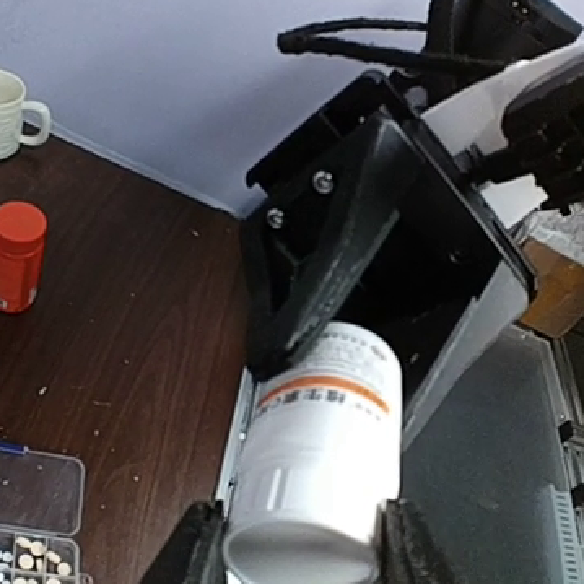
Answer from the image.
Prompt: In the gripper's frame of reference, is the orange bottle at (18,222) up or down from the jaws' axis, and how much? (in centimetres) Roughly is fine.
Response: 8 centimetres down

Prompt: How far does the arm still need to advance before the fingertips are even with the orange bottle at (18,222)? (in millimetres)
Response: about 353 millimetres

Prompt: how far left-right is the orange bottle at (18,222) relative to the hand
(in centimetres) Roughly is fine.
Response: 25 centimetres left

